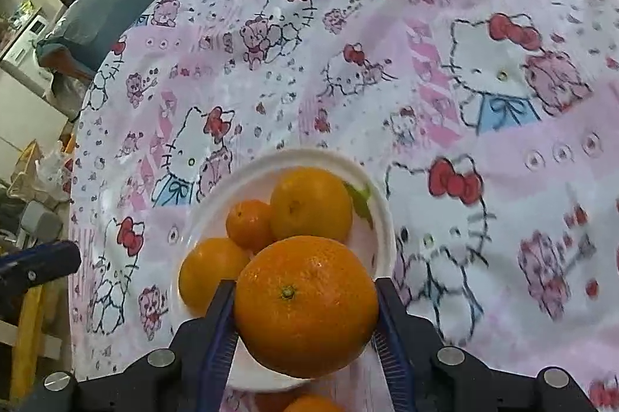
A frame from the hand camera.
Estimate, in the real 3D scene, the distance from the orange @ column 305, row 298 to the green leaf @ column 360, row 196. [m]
0.182 m
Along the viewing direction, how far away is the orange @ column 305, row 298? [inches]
3.7 in
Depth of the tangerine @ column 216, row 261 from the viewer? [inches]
10.1 in
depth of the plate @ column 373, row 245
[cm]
24.9 cm
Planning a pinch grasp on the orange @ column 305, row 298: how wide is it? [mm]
40 mm
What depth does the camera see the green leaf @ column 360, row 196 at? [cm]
26.9 cm
